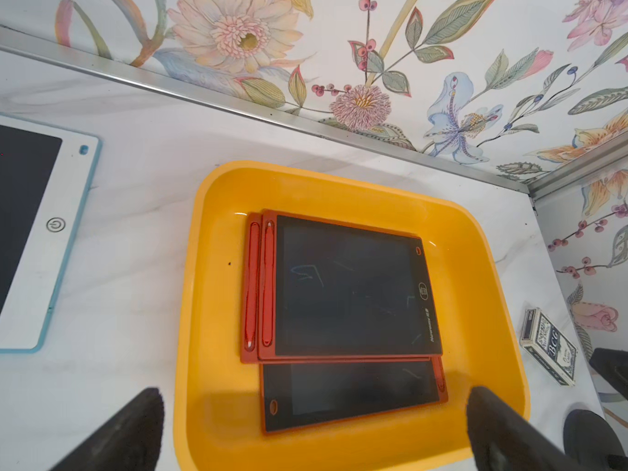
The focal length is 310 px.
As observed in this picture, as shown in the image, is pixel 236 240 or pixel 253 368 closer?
pixel 253 368

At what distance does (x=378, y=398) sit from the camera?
324 millimetres

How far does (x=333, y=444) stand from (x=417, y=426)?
101 mm

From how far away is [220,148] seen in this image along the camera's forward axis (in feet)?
1.195

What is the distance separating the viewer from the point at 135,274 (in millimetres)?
282

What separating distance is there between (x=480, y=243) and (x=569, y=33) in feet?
0.842

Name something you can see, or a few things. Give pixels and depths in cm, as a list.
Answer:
- top writing tablet (350, 286): 34.3 cm

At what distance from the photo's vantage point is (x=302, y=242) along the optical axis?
13.30 inches

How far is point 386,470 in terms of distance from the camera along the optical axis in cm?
23.9

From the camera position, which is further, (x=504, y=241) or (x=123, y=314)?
(x=504, y=241)

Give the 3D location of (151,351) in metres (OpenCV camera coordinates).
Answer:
(-0.138, 0.093, 0.267)

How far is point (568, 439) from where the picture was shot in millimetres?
421

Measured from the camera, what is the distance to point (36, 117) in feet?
0.964

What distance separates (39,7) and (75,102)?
0.325ft

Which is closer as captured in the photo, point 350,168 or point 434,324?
point 434,324

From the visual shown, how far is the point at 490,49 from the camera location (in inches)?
14.85

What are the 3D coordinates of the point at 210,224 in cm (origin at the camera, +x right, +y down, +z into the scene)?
(-10.1, -1.1, 30.5)

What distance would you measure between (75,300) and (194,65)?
279mm
